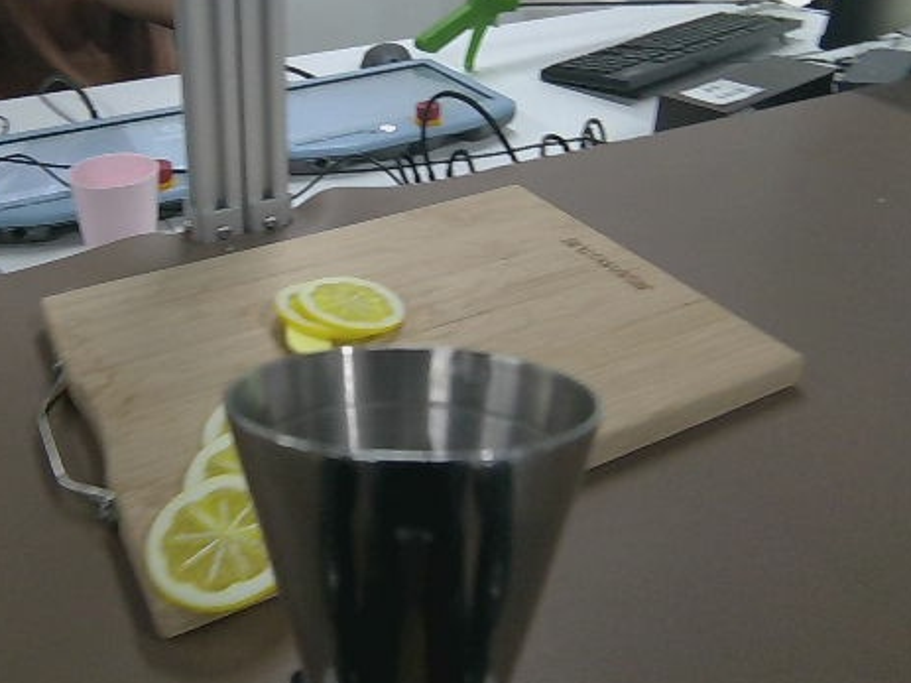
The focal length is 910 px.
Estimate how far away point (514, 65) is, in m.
1.278
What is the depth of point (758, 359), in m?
0.451
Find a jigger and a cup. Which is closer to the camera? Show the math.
Jigger: pixel (412, 471), depth: about 12.1 cm
Cup: pixel (115, 186), depth: about 79.2 cm
Compare the depths: 12.1 < 79.2
Answer: jigger
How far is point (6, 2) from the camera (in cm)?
147.2
